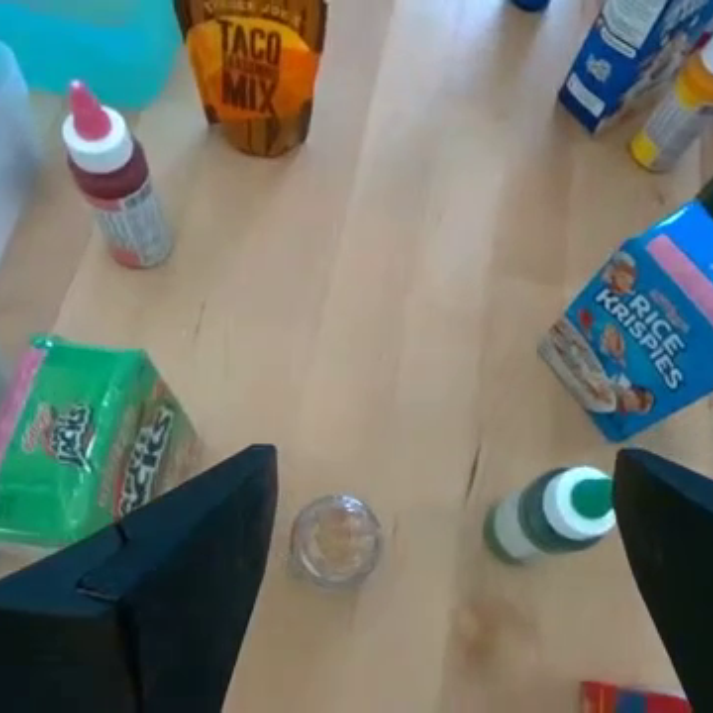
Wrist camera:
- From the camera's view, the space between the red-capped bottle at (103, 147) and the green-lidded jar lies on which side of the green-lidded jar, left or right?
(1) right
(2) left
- 2
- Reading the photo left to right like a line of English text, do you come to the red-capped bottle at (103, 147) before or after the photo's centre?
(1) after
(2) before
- 2
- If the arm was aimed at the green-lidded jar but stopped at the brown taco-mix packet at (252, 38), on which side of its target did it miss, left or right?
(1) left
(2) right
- 1
